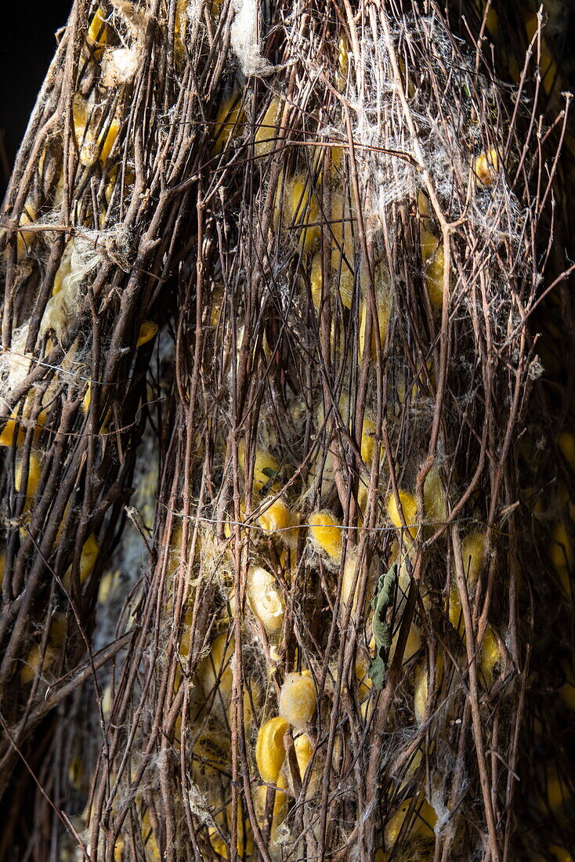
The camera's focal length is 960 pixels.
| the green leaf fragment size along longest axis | 5.5 centimetres |
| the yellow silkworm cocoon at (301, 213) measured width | 1.8 centimetres |
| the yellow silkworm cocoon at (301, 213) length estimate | 3.6 centimetres |
